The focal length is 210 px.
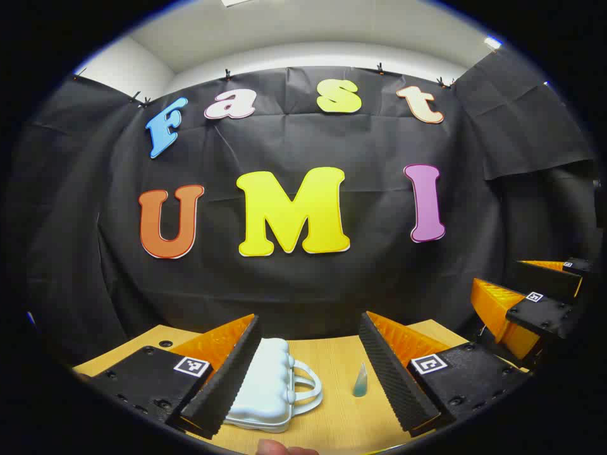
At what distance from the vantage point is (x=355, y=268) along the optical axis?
1.938 feet

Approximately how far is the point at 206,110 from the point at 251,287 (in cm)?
80.2

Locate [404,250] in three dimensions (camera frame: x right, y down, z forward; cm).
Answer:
(32.9, 8.5, 59.8)

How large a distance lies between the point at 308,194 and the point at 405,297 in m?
0.505

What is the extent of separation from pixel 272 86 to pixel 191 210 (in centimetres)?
65.5

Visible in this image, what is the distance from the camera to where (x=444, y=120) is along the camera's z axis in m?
0.632

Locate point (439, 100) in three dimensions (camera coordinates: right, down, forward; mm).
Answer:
(663, -729, 636)

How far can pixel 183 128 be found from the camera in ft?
2.066

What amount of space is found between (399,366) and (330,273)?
0.541 metres

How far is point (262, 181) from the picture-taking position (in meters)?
0.610

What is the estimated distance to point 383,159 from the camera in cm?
62.2

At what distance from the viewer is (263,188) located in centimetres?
60.8

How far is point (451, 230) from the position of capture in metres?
0.605

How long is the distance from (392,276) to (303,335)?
36.7cm

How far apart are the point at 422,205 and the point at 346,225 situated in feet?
0.957

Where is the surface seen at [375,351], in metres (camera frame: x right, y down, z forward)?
(0.039, 0.077, 0.086)

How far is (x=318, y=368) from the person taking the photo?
42.6 cm

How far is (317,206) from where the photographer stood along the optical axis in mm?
604
